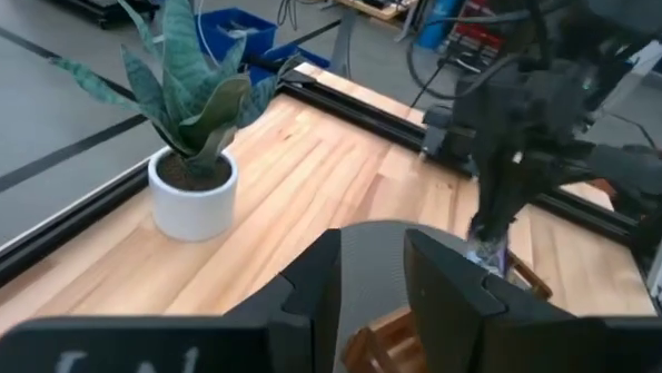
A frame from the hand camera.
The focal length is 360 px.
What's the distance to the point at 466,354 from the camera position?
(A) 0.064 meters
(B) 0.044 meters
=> A
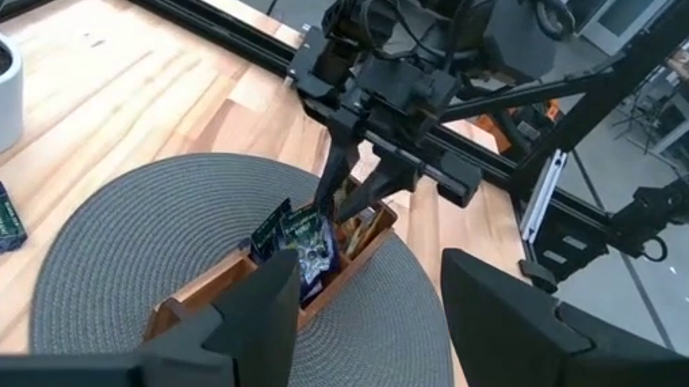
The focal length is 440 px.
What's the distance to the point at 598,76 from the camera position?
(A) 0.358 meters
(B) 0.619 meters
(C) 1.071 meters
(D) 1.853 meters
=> B
